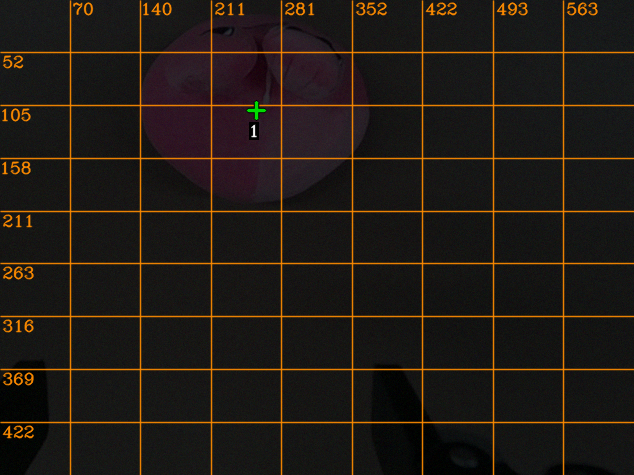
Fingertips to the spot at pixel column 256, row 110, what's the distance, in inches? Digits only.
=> 9.6
